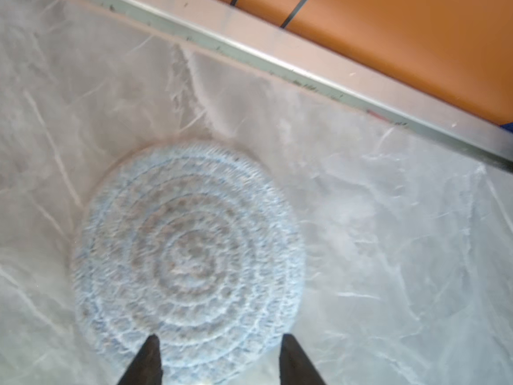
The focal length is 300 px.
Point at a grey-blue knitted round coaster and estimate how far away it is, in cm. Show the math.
Position in the image: (188, 262)
Opposite edges: (82, 224), (298, 302)
Span in pixels = sqrt((298 - 82)**2 + (302 - 224)**2) = 230 px
Physical span ~ 10.7 cm
Distance from the camera = focal length * physical span / span in pixels = 300 * 10.7 / 230 = 14.0 cm
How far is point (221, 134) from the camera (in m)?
0.152
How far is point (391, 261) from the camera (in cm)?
17.4
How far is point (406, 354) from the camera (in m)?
0.171
